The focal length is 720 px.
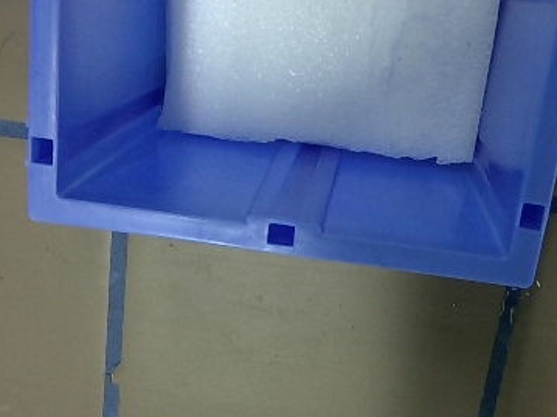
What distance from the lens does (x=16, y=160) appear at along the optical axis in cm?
42.7

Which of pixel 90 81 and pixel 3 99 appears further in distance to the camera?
pixel 3 99

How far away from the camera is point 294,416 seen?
17.99 inches

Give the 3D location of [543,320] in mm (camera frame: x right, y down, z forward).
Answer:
(157, 66, 416)

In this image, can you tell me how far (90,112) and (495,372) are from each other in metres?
0.282

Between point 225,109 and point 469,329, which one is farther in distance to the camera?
point 469,329

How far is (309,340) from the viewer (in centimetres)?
44.0

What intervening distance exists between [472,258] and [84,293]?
26.4 cm

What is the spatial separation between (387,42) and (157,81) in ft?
0.398

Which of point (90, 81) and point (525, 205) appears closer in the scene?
point (525, 205)

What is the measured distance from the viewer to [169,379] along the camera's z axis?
45.9 centimetres

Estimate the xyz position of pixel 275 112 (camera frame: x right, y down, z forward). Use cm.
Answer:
(-0.1, -4.9, 36.6)

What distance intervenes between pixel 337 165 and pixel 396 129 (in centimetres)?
3.8

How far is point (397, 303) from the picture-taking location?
16.73 inches

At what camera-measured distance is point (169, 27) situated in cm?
36.2

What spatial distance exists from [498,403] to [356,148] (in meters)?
0.193

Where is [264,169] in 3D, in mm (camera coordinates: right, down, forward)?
(-6, -18, 338)

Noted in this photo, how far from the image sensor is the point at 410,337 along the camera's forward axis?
16.96 inches

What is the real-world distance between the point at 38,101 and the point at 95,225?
0.051m

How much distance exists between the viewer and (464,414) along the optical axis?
442mm

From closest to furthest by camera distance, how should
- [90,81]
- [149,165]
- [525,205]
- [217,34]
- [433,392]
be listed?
1. [525,205]
2. [90,81]
3. [149,165]
4. [217,34]
5. [433,392]

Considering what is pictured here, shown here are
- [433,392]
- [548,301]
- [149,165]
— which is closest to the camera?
[149,165]

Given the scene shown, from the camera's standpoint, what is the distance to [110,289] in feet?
1.460
